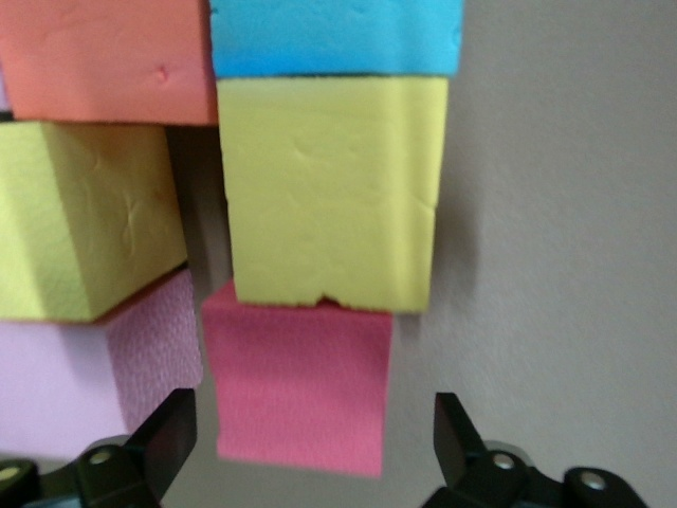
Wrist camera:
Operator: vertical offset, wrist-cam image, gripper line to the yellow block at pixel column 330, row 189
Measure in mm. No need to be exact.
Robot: 85 millimetres up
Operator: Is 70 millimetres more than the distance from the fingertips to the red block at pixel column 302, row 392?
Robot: yes
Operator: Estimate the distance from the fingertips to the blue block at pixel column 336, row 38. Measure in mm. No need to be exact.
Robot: 133 millimetres
